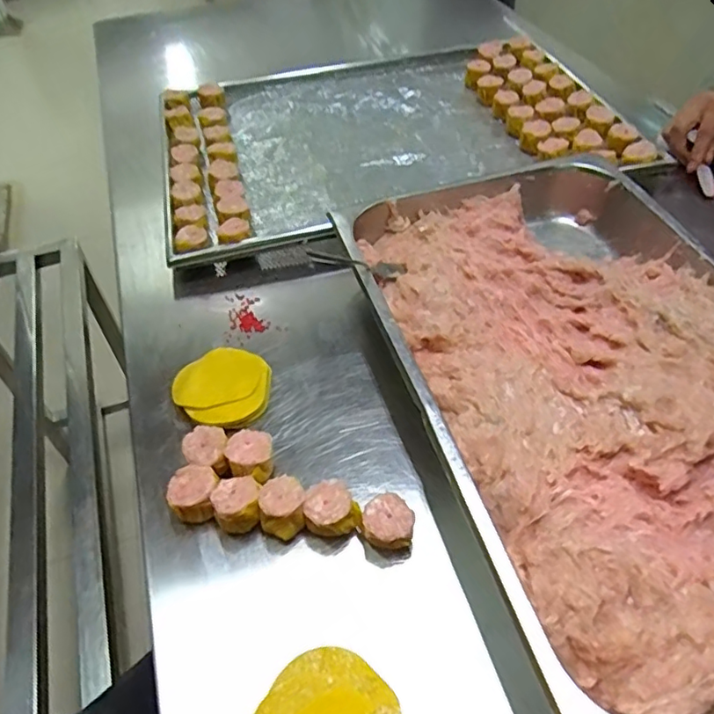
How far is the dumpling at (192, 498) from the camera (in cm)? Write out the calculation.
Endpoints: (192, 464), (192, 524)
True size ≈ 4.6 cm
Size in the image = 524 - 464 = 60 px
Focal length ≈ 580 px
Depth = focal length * true size / size in the image = 580 * 4.6 / 60 = 44.5 cm
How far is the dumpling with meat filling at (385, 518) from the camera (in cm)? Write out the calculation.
Endpoints: (389, 492), (389, 551)
True size ≈ 4.4 cm
Size in the image = 551 - 492 = 59 px
Depth = focal length * true size / size in the image = 580 * 4.4 / 59 = 43.3 cm
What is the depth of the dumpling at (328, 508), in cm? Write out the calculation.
Endpoints: (302, 508), (359, 508)
True size ≈ 4.3 cm
Size in the image = 359 - 302 = 57 px
Depth = focal length * true size / size in the image = 580 * 4.3 / 57 = 43.8 cm
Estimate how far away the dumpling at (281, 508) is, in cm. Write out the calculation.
Endpoints: (282, 475), (282, 541)
True size ≈ 5.0 cm
Size in the image = 541 - 475 = 66 px
Depth = focal length * true size / size in the image = 580 * 5.0 / 66 = 43.9 cm
